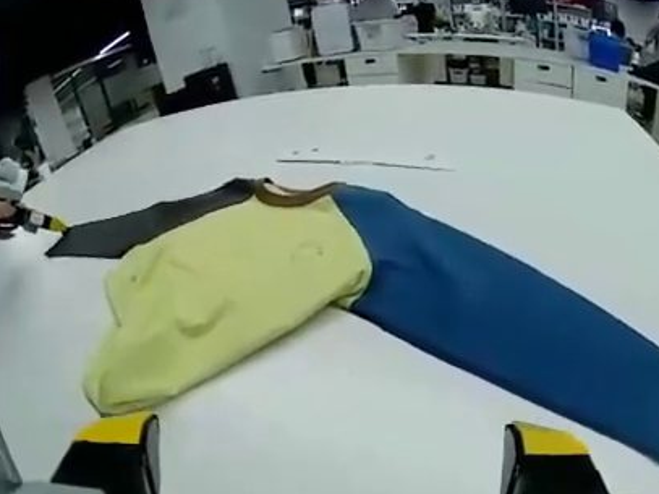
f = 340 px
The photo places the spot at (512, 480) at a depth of 3 inches.
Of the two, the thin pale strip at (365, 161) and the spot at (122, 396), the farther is the thin pale strip at (365, 161).
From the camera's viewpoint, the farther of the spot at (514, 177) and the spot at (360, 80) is the spot at (360, 80).
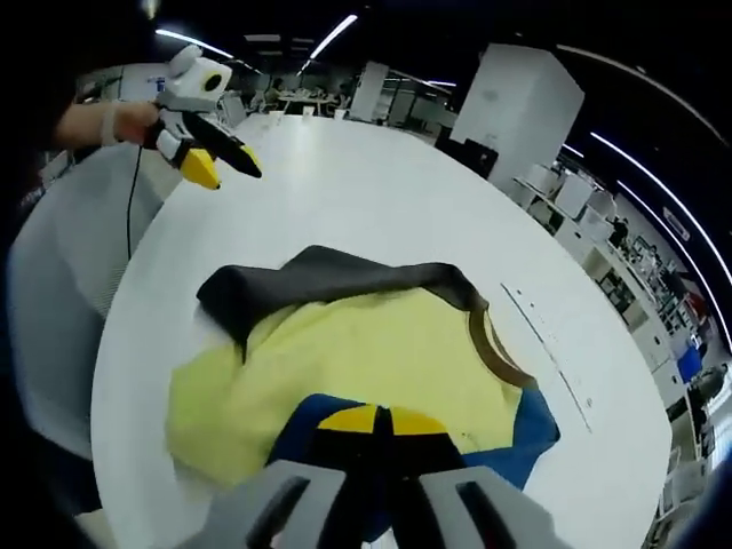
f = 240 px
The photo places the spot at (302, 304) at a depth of 7 inches.
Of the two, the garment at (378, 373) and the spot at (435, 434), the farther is the garment at (378, 373).
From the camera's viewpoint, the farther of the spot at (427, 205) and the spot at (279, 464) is the spot at (427, 205).
